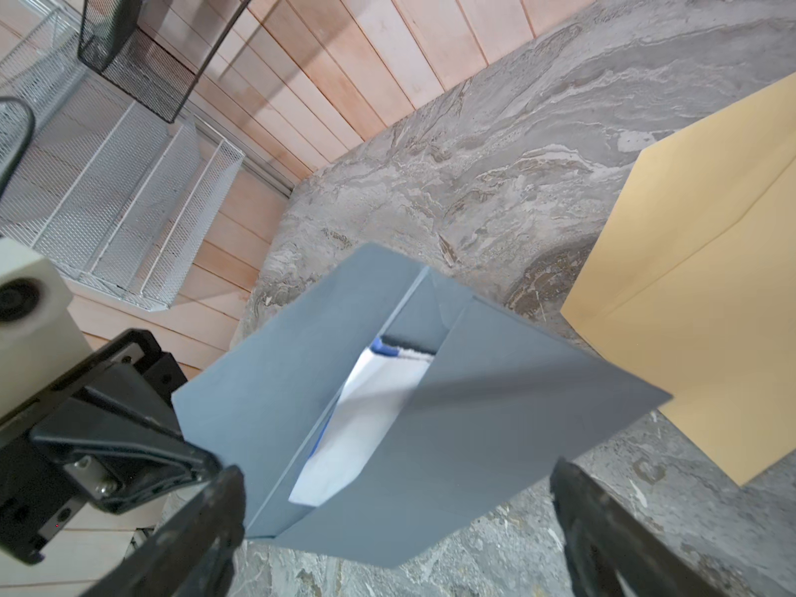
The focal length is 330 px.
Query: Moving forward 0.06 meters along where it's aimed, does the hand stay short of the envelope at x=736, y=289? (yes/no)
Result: yes
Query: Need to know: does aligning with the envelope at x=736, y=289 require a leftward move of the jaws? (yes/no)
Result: no
